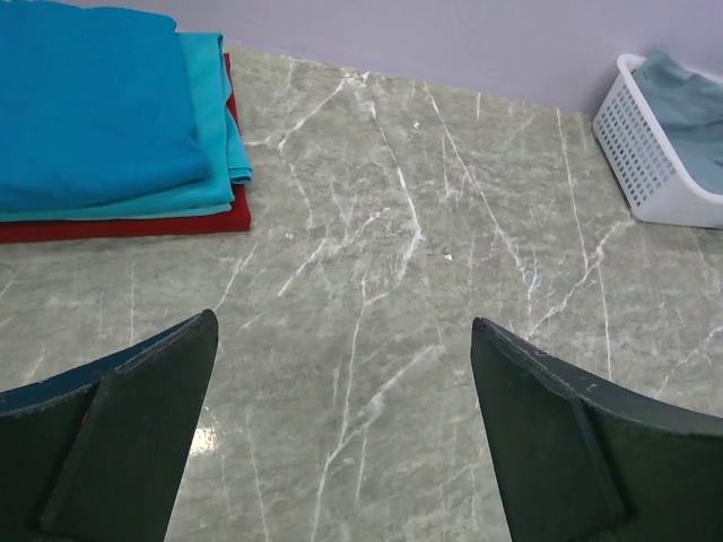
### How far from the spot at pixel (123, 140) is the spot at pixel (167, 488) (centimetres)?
30.6 centimetres.

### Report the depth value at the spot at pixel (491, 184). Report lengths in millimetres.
571 millimetres.

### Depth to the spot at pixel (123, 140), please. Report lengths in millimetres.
339 millimetres.

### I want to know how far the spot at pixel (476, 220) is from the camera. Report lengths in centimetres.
53.1 centimetres.

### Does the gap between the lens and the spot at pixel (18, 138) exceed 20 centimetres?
Yes.

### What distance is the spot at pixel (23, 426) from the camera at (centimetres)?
6.5 centimetres.

